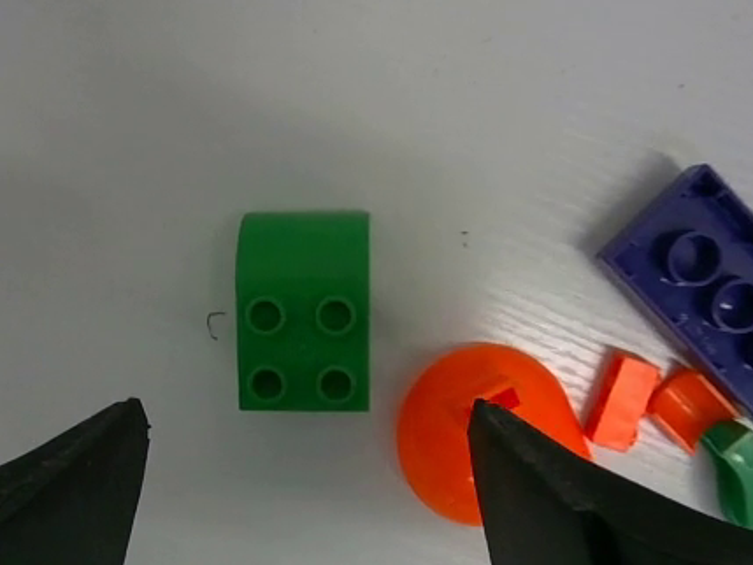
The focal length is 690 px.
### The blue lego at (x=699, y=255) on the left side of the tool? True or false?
false

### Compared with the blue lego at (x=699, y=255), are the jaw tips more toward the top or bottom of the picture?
bottom

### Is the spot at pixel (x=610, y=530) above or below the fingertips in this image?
below

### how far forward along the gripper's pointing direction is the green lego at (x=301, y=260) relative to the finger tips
3 cm

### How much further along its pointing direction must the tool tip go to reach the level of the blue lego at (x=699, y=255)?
4 cm

